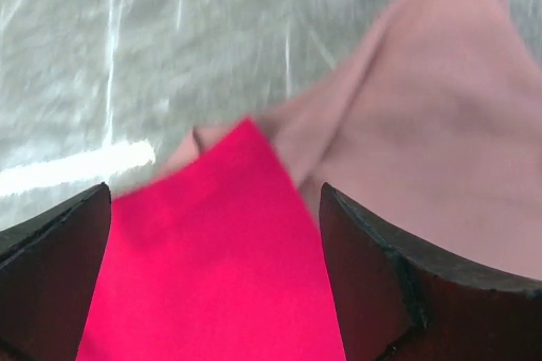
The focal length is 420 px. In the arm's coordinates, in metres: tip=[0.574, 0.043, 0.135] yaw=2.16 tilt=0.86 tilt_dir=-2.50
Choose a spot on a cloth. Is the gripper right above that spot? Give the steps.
Cloth: at (213, 305)
Where the gripper would land: (228, 173)
Gap right in the picture ~ -0.010 m
Gap up in the picture ~ -0.079 m
Picture right, in the arm's axes = (cos(yaw), sin(yaw)) = (cos(2.16), sin(2.16)) = (-0.556, 0.831)
Picture up, in the arm's axes = (-sin(yaw), cos(yaw)) = (-0.831, -0.556)
Move = gap right * picture right + gap up * picture up = -0.010 * (-0.556, 0.831) + (-0.079) * (-0.831, -0.556) = (0.071, 0.036) m
Goal = tip + move = (0.574, 0.043) + (0.071, 0.036) = (0.645, 0.079) m
Distance to move = sqrt(0.071**2 + 0.036**2) = 0.080 m
Lined up (within 0.02 m)? 0.080 >= 0.02, so no
